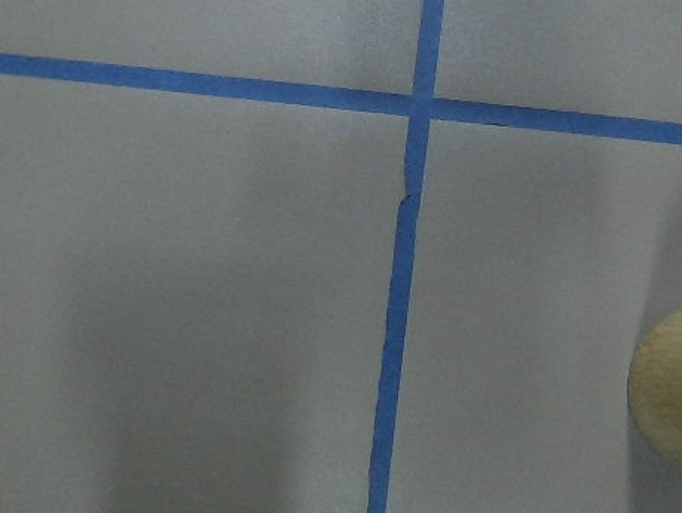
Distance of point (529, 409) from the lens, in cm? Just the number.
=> 32.1
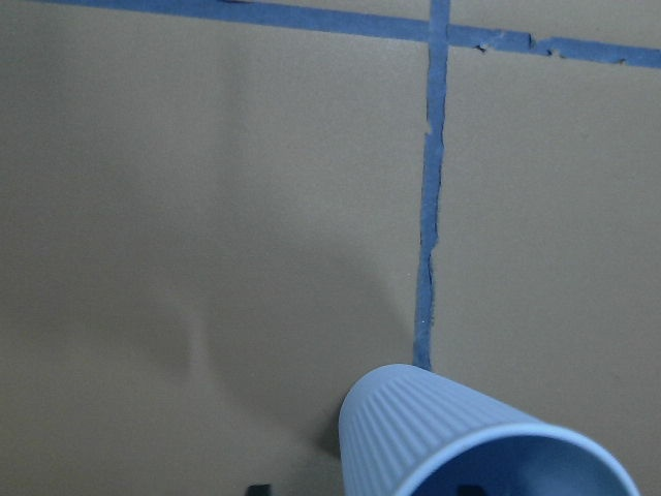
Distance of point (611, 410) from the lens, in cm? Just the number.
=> 25.0
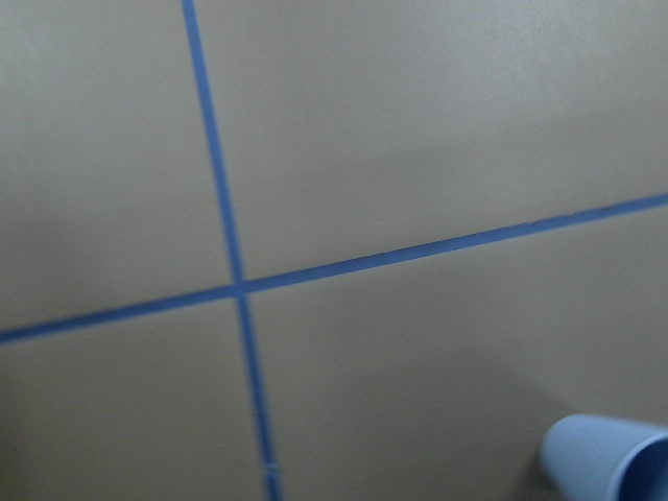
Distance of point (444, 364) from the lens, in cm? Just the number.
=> 37.0
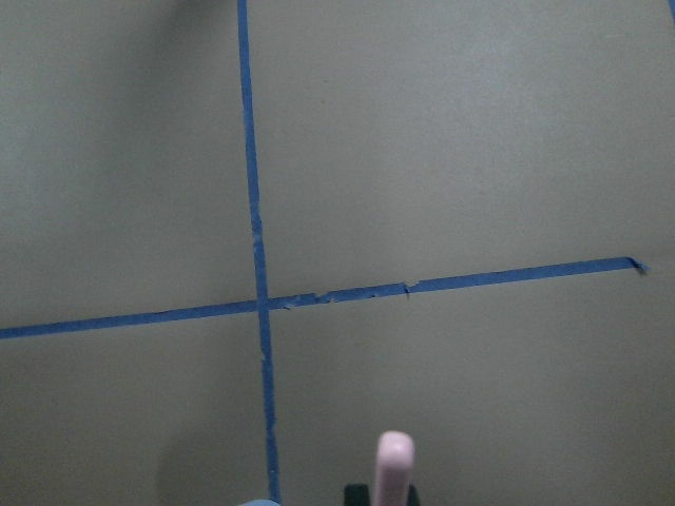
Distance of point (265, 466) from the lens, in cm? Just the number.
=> 40.1
